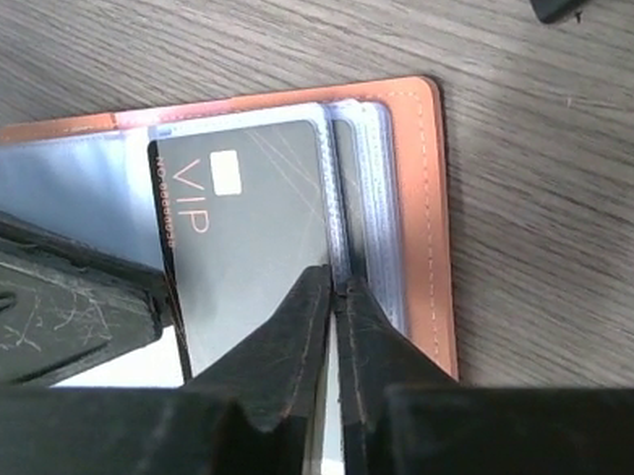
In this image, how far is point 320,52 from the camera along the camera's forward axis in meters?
0.153

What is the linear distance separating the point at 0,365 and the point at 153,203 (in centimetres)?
5.5

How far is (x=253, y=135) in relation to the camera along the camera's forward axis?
15.6cm

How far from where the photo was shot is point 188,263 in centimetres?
17.6

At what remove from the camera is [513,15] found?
127mm

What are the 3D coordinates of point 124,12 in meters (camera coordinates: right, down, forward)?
(-0.056, -0.065, 0.183)

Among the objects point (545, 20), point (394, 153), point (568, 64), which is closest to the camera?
point (545, 20)

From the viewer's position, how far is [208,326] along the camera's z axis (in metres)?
0.178

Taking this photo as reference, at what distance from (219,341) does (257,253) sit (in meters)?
0.030

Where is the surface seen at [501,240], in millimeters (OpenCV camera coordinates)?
(41, 1, 141)

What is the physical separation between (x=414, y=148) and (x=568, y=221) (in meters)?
0.037

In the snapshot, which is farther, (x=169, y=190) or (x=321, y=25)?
(x=169, y=190)

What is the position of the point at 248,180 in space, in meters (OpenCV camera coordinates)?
(-0.017, -0.014, 0.159)

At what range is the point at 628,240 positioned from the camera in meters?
0.126

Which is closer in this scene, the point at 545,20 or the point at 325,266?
the point at 545,20

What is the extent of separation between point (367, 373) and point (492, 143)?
0.070m

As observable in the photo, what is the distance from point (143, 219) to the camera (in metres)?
0.180

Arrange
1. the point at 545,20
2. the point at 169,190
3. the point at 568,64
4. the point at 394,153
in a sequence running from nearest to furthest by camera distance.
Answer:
1. the point at 545,20
2. the point at 568,64
3. the point at 394,153
4. the point at 169,190

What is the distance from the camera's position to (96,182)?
0.608 ft

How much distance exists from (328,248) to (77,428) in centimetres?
12.0

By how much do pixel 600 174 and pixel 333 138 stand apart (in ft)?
0.193

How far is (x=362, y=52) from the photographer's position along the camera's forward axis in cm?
14.7
